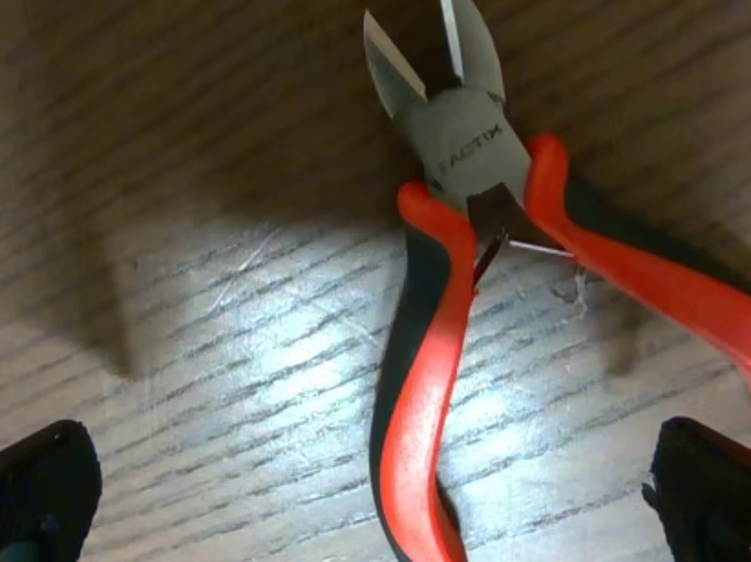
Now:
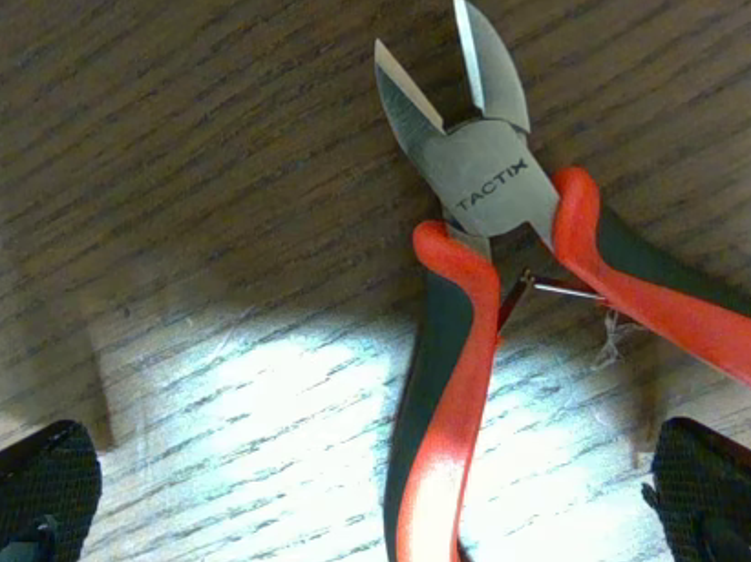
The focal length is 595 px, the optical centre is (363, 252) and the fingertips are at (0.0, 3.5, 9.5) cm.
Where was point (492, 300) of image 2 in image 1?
[469, 257]
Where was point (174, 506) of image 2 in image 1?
[178, 444]
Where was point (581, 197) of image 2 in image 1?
[552, 162]
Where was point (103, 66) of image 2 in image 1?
[114, 35]
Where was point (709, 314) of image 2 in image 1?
[669, 272]
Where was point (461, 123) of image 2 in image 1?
[442, 90]
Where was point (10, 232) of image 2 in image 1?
[26, 189]
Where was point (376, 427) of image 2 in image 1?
[364, 373]
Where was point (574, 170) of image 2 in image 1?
[546, 137]
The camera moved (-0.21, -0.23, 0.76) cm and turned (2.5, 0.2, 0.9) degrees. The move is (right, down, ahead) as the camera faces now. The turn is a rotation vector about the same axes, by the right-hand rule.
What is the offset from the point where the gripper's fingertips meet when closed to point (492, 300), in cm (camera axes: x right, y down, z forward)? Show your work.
Match in image 1: (469, 257)
Lens distortion: small
With the camera's turn undone = (469, 257) rotated by (-2.5, -0.2, -0.9) degrees = (467, 281)
Disparity in x = 467 - 492 = -25 px
Pixels from centre = 467 - 363 = 104 px
Depth = (focal length × move right - pixels from centre × move ahead) / disparity = (595 × (-0.21) - 104 × 0.76) / (-25) = (-124.95 - 79.04) / (-25) = -203.99 / (-25) = 8.2 cm
Right of the camera = (x - centre x) × depth / focal length = (492 - 363) × 8.2 / 595 = 1.8 cm
Down from the camera = (y - centre y) × depth / focal length = (300 - 252) × 8.2 / 595 = 0.7 cm
Offset = (right, down, depth) - fingertips = (1.8, 0.7, 8.2) - (0.0, 3.5, 9.5) = (1.8, -2.8, -1.3) cm
Between the fingers? no
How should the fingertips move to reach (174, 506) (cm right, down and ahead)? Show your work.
Match in image 1: (178, 444)
Lens distortion: small
With the camera's turn undone = (178, 444) rotated by (-2.5, -0.2, -0.9) degrees = (176, 476)
Disparity in y = 476 - 506 = -30 px
Pixels from centre = 476 - 252 = 224 px
Depth = (focal length × move down - pixels from centre × move ahead) / disparity = (595 × (-0.23) - 224 × 0.76) / (-30) = (-136.85 - 170.24) / (-30) = -307.09 / (-30) = 10.2 cm
Right of the camera = (x - centre x) × depth / focal length = (174 - 363) × 10.2 / 595 = -3.2 cm
Down from the camera = (y - centre y) × depth / focal length = (506 - 252) × 10.2 / 595 = 4.4 cm
Offset = (right, down, depth) - fingertips = (-3.2, 4.4, 10.2) - (0.0, 3.5, 9.5) = (-3.2, 0.9, 0.7) cm
Between the fingers? maybe
